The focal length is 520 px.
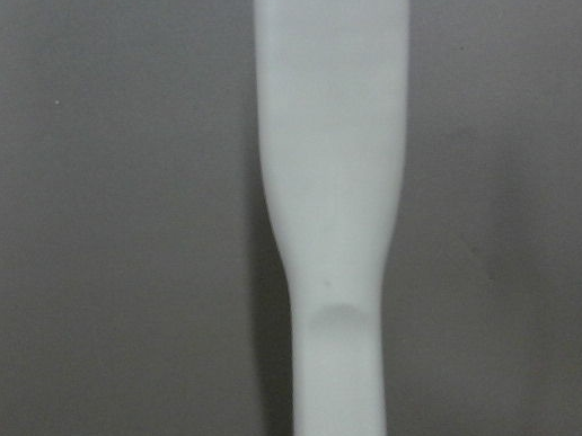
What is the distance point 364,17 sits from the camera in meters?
0.13

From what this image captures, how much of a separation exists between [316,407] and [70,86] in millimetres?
208

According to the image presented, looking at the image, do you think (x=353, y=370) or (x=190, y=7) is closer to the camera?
(x=353, y=370)

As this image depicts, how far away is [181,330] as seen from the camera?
26.2 centimetres

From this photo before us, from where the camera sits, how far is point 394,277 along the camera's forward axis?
0.26 m

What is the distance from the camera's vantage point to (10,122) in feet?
0.86

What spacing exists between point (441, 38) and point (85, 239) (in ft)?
0.67

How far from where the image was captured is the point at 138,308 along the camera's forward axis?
0.26m

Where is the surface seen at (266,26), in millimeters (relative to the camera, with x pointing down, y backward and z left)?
(-48, -130, 6)

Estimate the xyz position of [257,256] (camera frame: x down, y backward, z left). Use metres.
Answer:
(0.019, -0.260, 0.017)

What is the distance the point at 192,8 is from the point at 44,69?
81 millimetres

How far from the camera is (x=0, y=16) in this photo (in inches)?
10.24

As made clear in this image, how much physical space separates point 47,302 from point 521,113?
254 millimetres

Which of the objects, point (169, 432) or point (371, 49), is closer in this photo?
point (371, 49)

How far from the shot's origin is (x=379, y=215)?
0.13m

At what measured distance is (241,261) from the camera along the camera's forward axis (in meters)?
0.26

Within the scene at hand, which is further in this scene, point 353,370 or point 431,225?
point 431,225

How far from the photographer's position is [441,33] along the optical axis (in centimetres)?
25.3

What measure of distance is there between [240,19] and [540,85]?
15.0 cm

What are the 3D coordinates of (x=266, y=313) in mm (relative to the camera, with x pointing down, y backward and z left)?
(48, -260, 12)

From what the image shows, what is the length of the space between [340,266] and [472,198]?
0.15m
